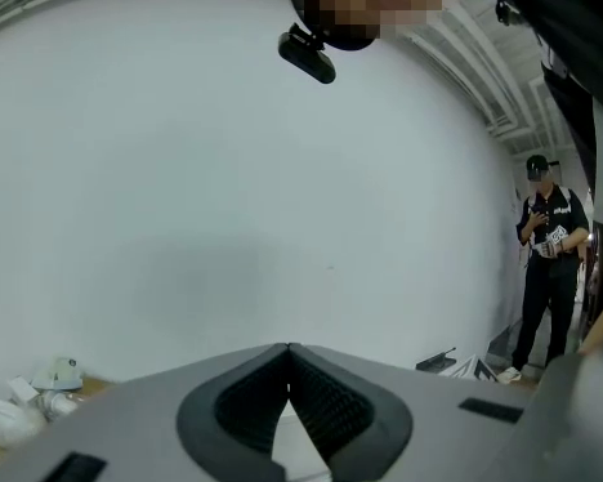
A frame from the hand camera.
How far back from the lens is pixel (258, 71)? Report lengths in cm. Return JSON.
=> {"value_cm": 57.8}
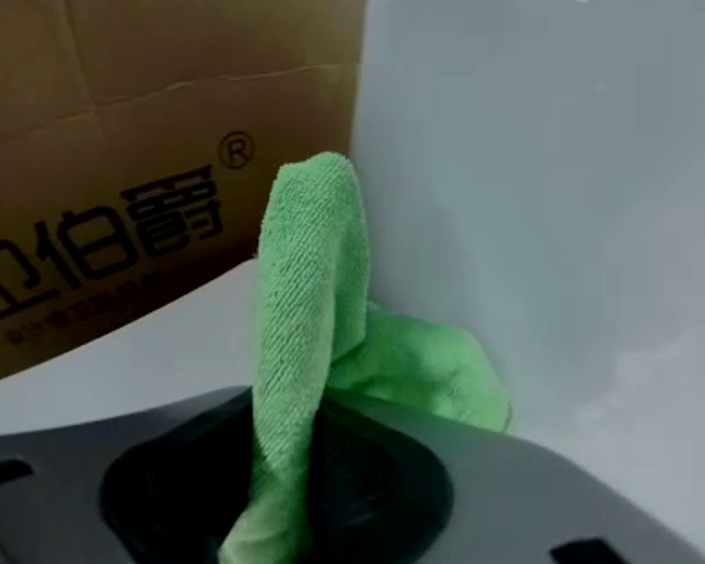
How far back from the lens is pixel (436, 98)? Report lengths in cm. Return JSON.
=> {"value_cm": 8.9}
